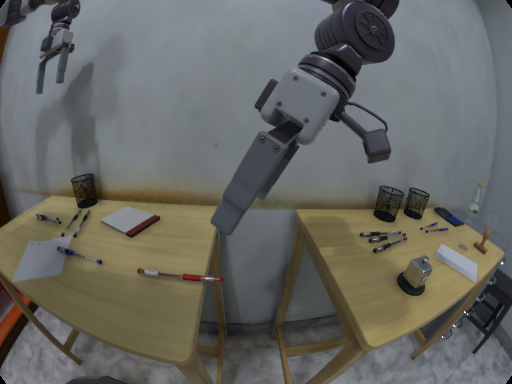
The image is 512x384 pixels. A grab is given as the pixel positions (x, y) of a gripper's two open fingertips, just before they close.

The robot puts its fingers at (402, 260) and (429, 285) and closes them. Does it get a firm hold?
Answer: Yes

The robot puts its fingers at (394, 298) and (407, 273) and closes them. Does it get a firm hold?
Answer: No

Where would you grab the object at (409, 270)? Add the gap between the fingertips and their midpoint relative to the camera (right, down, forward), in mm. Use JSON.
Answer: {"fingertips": [[401, 267], [434, 276]], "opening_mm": 77, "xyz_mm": [295, 146, 233]}

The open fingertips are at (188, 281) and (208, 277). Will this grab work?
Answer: No

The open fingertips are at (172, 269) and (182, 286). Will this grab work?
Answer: No

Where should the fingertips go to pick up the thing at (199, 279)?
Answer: [[174, 287], [180, 268]]

